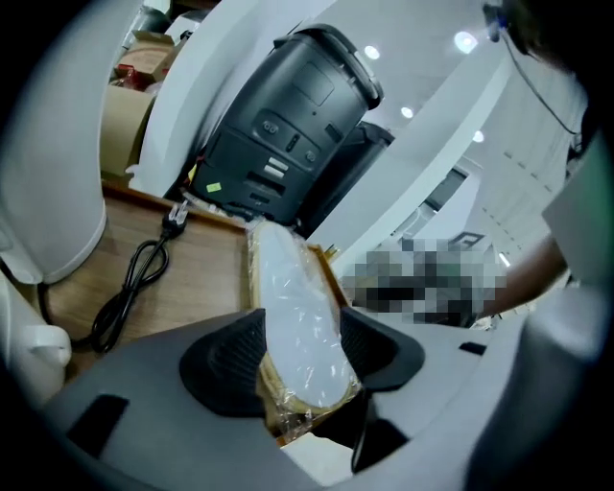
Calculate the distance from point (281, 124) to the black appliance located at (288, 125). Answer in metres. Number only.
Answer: 0.028
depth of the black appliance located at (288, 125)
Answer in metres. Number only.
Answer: 0.489
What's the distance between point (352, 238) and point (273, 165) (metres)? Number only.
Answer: 0.485
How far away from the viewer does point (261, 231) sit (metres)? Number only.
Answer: 0.228
